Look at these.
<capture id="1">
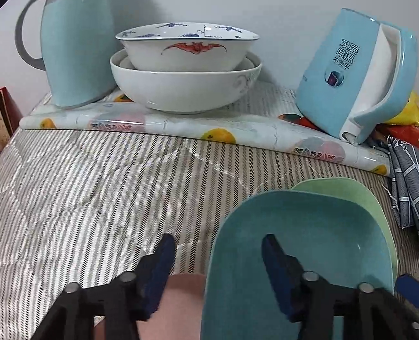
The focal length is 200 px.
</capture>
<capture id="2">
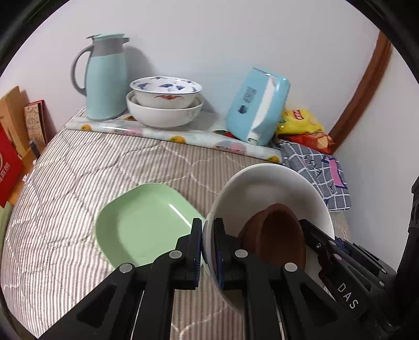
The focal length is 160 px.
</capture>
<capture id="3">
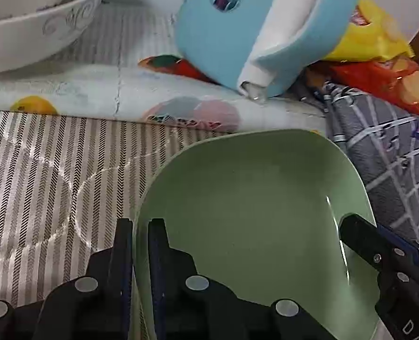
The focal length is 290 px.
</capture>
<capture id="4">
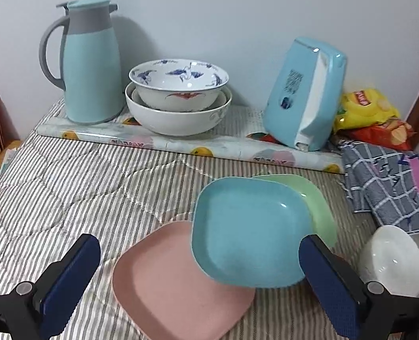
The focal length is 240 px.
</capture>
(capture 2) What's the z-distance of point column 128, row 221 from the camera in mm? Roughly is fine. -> 208 mm
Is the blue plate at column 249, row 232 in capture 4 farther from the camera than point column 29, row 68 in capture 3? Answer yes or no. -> Yes
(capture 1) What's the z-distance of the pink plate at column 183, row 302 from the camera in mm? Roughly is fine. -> 113 mm
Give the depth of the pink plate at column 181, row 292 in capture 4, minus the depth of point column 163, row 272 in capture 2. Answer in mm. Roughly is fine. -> 190 mm
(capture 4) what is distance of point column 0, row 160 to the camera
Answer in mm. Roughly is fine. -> 547 mm
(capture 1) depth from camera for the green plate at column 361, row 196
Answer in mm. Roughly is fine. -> 173 mm
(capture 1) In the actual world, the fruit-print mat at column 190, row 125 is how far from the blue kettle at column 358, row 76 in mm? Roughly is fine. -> 220 mm
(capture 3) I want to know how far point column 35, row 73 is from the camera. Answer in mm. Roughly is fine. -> 190 mm
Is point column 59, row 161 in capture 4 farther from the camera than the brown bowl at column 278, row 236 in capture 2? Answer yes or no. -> Yes
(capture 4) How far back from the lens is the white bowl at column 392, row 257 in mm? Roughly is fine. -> 280 mm
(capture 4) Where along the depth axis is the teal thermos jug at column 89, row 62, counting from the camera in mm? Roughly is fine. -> 357 mm
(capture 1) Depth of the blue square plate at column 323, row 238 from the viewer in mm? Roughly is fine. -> 126 mm
